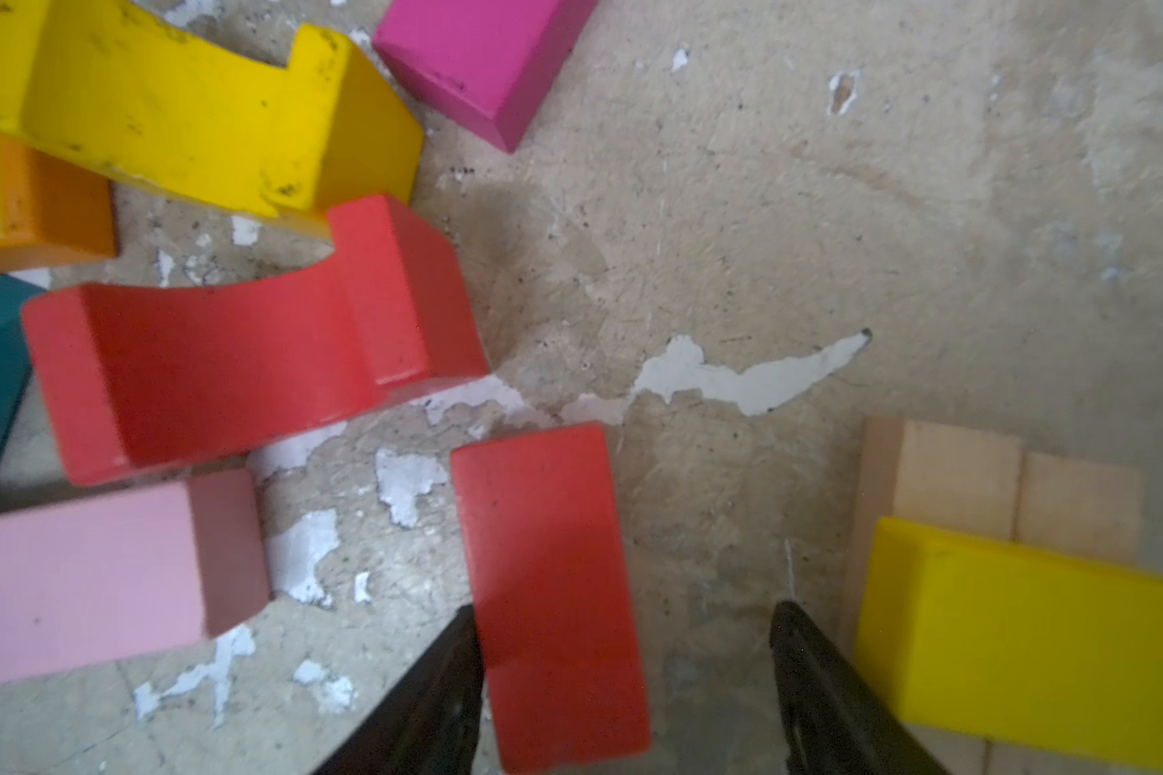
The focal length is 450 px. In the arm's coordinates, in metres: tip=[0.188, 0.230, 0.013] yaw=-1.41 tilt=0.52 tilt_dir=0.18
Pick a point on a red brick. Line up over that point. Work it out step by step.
Red brick: pixel (550, 594)
Spot straight below the gripper: (622, 632)
Error right in the picture: about -0.013 m
Error up in the picture: about 0.011 m
Picture right, in the arm's axes = (cos(yaw), sin(yaw)) = (cos(-1.41), sin(-1.41)) = (0.160, -0.987)
Picture up, in the arm's axes = (-sin(yaw), cos(yaw)) = (0.987, 0.160)
Move = error right * picture right + error up * picture up = -0.013 * (0.160, -0.987) + 0.011 * (0.987, 0.160) = (0.009, 0.015) m
New position = tip + move = (0.188, 0.230) + (0.009, 0.015) = (0.197, 0.245) m
Length of the move = sqrt(0.009^2 + 0.015^2) = 0.017 m
Already lined up (within 0.02 m)? 0.017 < 0.02, so yes
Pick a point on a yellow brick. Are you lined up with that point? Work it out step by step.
Yellow brick: pixel (1051, 642)
Spot straight below the gripper: (622, 632)
Error right in the picture: about 0.068 m
Error up in the picture: about 0.009 m (as if seen from straight overhead; perspective puts the point's pixel below the landing spot)
Picture right, in the arm's axes = (cos(yaw), sin(yaw)) = (cos(-1.41), sin(-1.41)) = (0.160, -0.987)
Picture up, in the arm's axes = (-sin(yaw), cos(yaw)) = (0.987, 0.160)
Move = error right * picture right + error up * picture up = 0.068 * (0.160, -0.987) + 0.009 * (0.987, 0.160) = (0.020, -0.066) m
New position = tip + move = (0.188, 0.230) + (0.020, -0.066) = (0.208, 0.164) m
Length of the move = sqrt(0.020^2 + (-0.066)^2) = 0.069 m
Lined up (within 0.02 m)? 0.069 >= 0.02, so no
